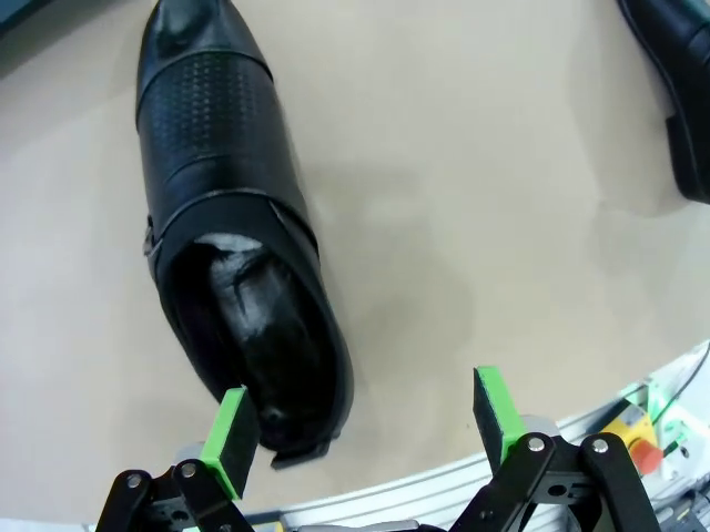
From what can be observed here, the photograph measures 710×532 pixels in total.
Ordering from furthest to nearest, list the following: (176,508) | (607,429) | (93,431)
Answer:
(607,429)
(93,431)
(176,508)

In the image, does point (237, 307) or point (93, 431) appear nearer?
point (237, 307)

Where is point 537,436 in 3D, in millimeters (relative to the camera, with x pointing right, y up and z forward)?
(48, -44, 94)

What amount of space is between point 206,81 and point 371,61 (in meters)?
0.106

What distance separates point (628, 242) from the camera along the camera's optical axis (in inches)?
10.38

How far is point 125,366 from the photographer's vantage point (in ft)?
0.807

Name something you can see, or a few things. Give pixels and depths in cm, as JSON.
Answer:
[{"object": "shoe", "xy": [227, 211], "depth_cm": 14.9}]

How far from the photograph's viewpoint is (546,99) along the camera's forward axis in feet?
0.794

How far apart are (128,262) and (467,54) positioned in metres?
0.262

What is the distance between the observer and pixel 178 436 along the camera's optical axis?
25.7 centimetres

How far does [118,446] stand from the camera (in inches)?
10.05

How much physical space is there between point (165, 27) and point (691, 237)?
0.432 m

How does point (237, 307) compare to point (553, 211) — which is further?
point (553, 211)

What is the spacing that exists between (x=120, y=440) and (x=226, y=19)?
0.300m

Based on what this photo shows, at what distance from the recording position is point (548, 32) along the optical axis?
0.234 meters

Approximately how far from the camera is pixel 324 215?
0.795 ft

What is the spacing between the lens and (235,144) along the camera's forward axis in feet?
0.547

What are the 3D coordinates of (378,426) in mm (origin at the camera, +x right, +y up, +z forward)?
(15, -107, 268)
